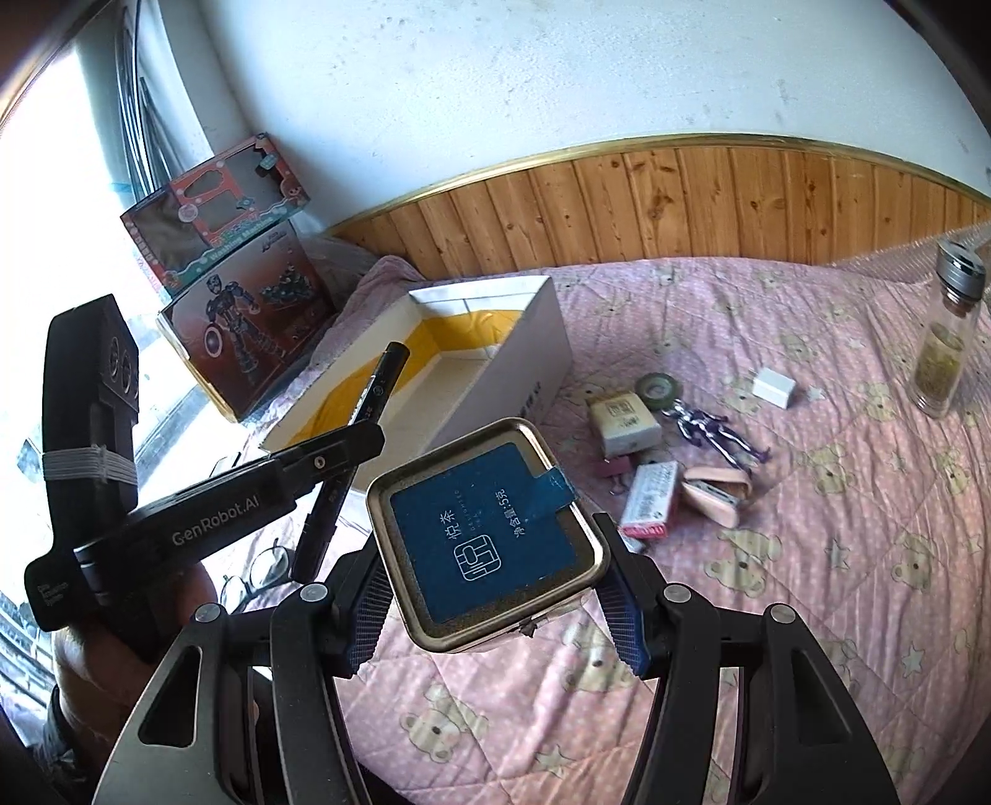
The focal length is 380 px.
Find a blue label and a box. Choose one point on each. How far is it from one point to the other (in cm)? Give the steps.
Blue label: pixel (480, 529), depth: about 8.2 cm
Box: pixel (483, 325), depth: about 49.8 cm
Offset in the image plane: about 15.1 cm
Depth offset = 49.8 - 8.2 = 41.6 cm
Straight-line distance = sqrt(offset in the image plane^2 + depth offset^2) = sqrt(15.1^2 + 41.6^2) = 44.3 cm
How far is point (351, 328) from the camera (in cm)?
81.3
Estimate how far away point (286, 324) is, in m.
0.859
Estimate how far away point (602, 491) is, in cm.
32.3
